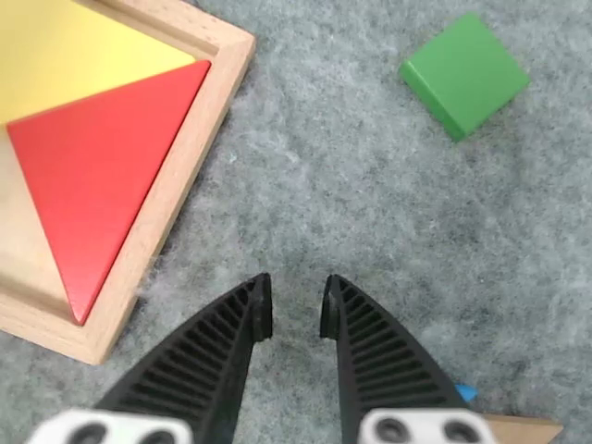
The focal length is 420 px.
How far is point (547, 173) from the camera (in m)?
0.163
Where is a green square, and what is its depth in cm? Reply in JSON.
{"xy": [462, 75], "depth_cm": 15.5}
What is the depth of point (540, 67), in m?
0.169
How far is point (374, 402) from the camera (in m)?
0.082
